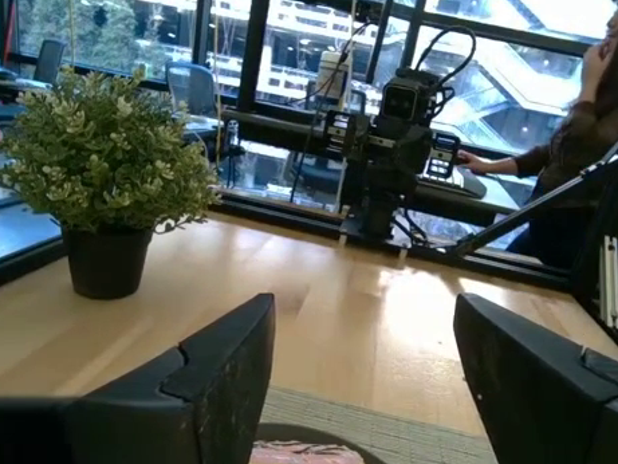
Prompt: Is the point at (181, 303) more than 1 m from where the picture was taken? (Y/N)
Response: N.

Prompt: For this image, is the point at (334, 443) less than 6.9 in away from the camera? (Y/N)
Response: N.

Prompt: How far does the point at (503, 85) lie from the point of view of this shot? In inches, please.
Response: Approx. 121.3 in.

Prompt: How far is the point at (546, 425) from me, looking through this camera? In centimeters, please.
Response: Approx. 7.6 cm.

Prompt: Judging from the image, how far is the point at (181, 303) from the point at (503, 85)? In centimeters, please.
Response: Approx. 323.8 cm.

